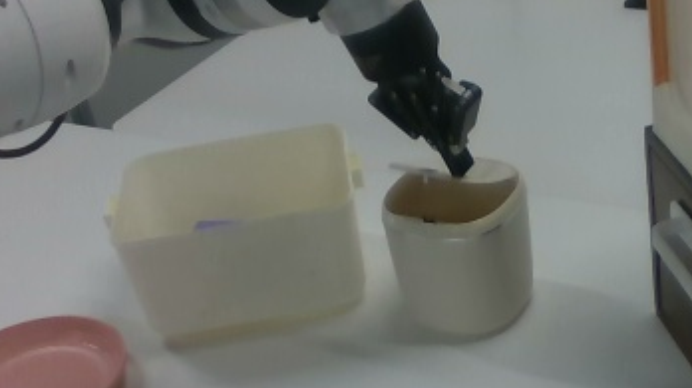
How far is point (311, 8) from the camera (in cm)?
88.8
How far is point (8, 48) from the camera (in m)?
0.649
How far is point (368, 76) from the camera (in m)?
1.019
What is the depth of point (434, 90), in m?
1.024
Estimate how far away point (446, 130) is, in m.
1.072
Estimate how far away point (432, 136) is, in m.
1.081
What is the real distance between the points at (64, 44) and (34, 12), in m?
0.025
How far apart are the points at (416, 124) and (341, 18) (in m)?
0.136
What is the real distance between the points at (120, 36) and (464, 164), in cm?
33.7
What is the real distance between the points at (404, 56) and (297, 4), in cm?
14.6
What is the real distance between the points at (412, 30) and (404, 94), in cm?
7.7
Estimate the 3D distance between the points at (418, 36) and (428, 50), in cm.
1.6
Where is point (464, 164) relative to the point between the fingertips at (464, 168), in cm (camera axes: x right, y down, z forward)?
0.0, -0.2, -1.9
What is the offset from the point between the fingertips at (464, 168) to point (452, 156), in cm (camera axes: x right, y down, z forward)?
-1.1, -0.9, -2.3
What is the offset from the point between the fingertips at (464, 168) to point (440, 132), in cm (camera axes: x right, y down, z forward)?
-2.1, -2.9, -4.5
